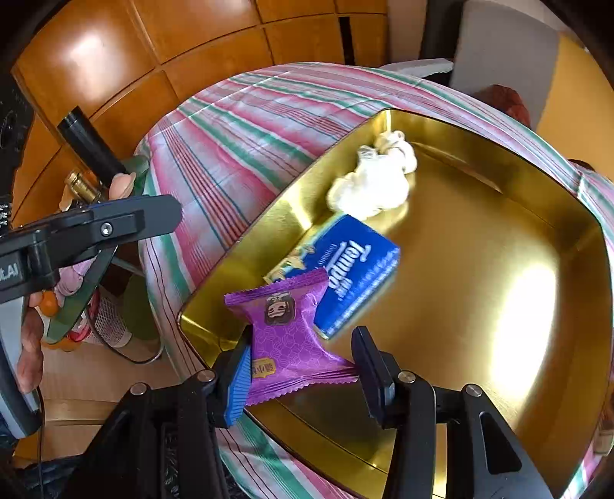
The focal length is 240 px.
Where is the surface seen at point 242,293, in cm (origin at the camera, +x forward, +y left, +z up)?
(11.7, 3.2, -1.3)

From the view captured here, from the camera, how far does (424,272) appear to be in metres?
0.16

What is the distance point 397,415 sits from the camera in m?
0.06

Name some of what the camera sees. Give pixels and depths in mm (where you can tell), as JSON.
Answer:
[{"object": "purple snack packet", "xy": [288, 338], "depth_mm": 101}, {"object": "dark bottle", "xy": [88, 150]}, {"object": "blue tissue pack", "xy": [357, 269], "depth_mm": 137}, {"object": "gold tray", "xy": [499, 192], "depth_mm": 176}, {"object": "crumpled white plastic bag", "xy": [372, 184], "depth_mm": 164}]

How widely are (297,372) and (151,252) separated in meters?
0.22

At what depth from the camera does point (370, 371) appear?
8.3cm

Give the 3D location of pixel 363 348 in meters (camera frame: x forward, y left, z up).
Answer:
(0.097, -0.025, -0.035)

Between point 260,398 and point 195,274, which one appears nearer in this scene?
point 260,398

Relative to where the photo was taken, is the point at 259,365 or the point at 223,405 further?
the point at 259,365

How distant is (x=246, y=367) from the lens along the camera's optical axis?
0.09m

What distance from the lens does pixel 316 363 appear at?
96 mm

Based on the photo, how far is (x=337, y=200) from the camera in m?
0.17

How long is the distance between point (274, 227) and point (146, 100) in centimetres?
74.6

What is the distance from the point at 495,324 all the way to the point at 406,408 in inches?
4.99

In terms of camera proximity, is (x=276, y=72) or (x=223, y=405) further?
(x=276, y=72)

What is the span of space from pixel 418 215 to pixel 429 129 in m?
0.10

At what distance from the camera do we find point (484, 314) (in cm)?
13.4

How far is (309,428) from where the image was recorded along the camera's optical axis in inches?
4.80
